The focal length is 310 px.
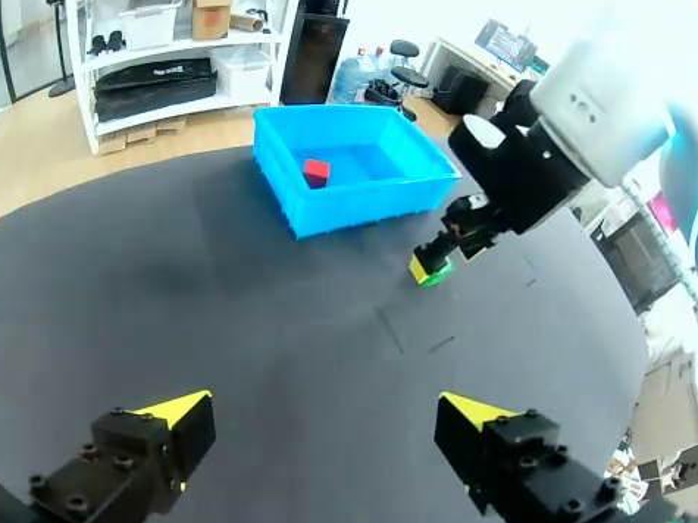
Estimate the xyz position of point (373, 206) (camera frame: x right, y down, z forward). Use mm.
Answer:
(28, -62, 344)

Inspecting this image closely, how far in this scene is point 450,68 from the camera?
230.0cm

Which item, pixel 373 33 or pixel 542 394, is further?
pixel 373 33

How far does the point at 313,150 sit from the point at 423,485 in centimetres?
42.6

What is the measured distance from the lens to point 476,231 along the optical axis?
0.238m

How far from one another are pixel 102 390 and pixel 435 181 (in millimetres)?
411

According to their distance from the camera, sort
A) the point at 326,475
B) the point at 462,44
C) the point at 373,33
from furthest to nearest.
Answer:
1. the point at 462,44
2. the point at 373,33
3. the point at 326,475

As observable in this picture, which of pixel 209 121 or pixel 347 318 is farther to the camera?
pixel 209 121

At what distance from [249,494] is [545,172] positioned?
32.1 cm

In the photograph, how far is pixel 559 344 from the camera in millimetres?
362

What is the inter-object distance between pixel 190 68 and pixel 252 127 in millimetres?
544

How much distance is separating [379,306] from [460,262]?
14.4cm

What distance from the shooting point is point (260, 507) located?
0.565ft

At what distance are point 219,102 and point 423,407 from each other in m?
1.796

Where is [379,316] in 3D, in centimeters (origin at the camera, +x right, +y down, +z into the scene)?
(3.1, 5.4, 30.2)

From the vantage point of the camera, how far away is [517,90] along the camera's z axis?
4.479 ft

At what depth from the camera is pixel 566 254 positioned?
20.18 inches

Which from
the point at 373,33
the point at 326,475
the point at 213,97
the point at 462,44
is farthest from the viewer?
the point at 462,44

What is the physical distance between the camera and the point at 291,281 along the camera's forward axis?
0.297m

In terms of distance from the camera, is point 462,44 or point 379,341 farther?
point 462,44

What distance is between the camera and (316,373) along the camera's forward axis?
0.826ft

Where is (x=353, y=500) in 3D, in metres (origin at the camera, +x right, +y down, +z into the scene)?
(0.008, 0.191, 0.194)

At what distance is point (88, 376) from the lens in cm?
18.1
